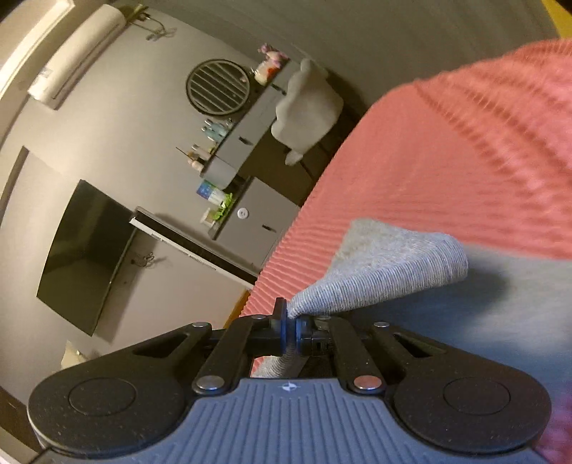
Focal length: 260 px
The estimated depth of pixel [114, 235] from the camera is 148 cm.
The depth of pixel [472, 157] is 24 cm.
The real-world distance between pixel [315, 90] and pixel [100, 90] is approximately 144 cm.
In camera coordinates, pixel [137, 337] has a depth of 166 cm.
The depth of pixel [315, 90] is 113 cm.
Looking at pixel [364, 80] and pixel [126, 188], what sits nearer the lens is pixel [364, 80].
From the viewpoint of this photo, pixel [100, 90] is 128 cm away.
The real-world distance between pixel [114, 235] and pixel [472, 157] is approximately 181 cm.
